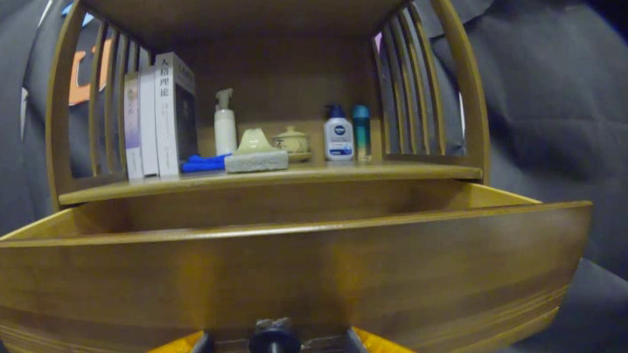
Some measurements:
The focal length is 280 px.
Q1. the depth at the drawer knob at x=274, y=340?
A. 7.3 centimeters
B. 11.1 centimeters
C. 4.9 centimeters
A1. B

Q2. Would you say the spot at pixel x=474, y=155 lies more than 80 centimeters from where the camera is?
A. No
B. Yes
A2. A

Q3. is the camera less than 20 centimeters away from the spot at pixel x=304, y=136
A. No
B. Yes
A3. A

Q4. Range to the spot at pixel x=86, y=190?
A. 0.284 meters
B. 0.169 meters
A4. A

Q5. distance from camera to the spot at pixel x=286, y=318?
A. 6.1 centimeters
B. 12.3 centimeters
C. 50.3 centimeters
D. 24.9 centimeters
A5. B

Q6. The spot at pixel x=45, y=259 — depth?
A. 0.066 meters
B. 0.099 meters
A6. B

